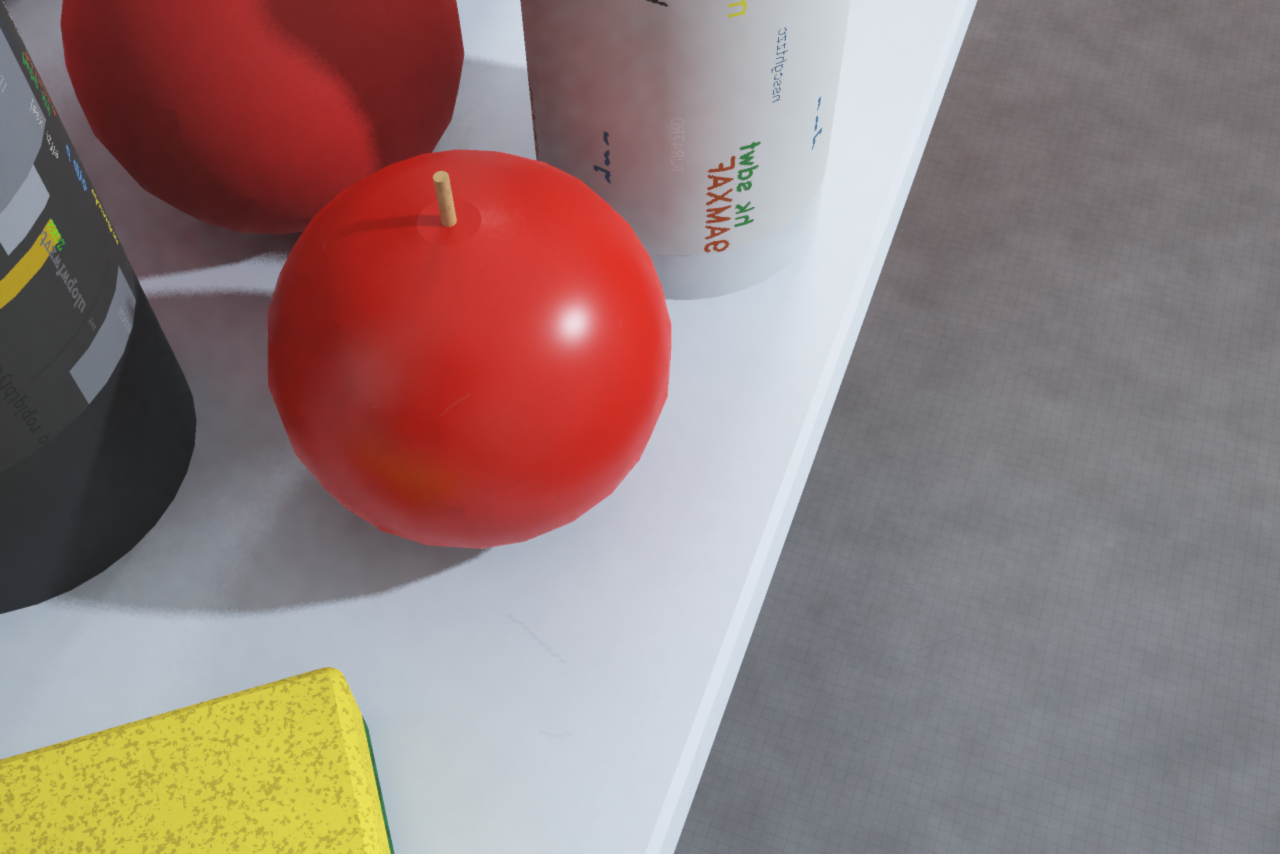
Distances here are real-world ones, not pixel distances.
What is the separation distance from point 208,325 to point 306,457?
0.079 meters

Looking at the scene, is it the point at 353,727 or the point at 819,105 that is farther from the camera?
the point at 819,105

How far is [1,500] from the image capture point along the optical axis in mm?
229

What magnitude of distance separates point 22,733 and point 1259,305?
4.485ft

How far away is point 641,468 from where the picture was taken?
27.1 centimetres

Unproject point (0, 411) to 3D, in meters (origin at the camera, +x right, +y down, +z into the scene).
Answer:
(-0.105, -0.003, 0.216)

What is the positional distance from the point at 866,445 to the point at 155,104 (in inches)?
41.91

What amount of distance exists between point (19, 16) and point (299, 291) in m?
0.196

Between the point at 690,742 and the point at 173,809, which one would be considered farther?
the point at 690,742

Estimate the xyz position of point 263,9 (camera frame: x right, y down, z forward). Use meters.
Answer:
(-0.071, -0.079, 0.250)

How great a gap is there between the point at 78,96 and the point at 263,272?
5.4 cm

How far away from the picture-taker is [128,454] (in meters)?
0.249

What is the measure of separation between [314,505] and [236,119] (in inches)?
3.05

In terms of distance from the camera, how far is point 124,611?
0.833 feet

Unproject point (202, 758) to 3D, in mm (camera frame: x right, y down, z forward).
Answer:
(-70, 53, 212)

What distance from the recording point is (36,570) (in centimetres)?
24.7

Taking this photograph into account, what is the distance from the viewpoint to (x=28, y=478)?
0.754ft

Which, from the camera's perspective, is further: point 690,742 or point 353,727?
point 690,742

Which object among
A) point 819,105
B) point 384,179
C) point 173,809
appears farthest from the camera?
point 819,105

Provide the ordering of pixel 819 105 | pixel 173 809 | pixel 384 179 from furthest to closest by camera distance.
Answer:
pixel 819 105, pixel 384 179, pixel 173 809

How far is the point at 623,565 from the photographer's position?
259 millimetres

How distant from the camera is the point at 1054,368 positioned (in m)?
1.321

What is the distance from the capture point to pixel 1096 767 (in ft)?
3.562
